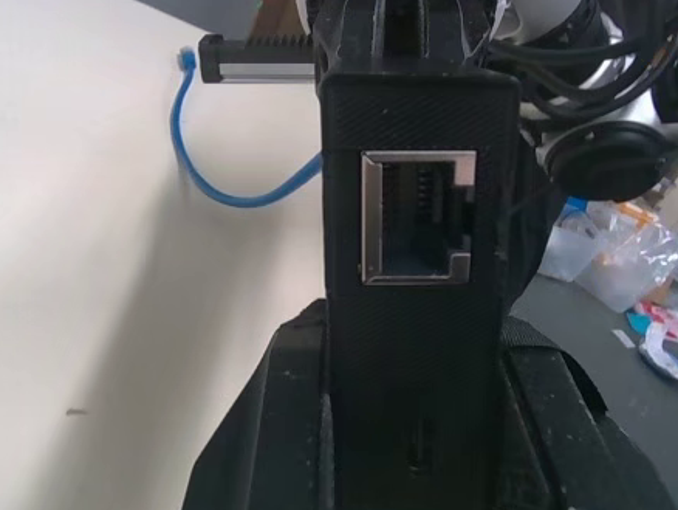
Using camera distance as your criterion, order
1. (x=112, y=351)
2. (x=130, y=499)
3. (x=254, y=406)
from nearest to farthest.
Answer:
1. (x=254, y=406)
2. (x=130, y=499)
3. (x=112, y=351)

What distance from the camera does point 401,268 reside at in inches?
2.90

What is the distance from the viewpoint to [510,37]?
275 millimetres

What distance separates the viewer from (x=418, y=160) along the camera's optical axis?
0.239ft

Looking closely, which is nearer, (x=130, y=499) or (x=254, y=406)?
(x=254, y=406)

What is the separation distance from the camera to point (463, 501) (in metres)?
0.076

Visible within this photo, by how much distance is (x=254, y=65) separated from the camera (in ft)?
0.767

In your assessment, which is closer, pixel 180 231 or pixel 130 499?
pixel 130 499

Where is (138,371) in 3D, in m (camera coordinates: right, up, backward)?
(-0.072, -0.042, -0.218)

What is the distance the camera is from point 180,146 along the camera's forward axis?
35.9 centimetres

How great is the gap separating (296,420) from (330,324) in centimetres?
1.4

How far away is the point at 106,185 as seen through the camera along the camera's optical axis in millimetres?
301

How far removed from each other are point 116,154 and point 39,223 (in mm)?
81

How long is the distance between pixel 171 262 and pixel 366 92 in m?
0.218

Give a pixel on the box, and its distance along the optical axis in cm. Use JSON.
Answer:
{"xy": [417, 216], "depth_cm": 7.3}

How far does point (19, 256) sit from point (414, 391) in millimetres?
212

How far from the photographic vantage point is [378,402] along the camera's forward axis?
75mm

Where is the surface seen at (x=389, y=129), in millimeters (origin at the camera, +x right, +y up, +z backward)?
(6, 15, -73)
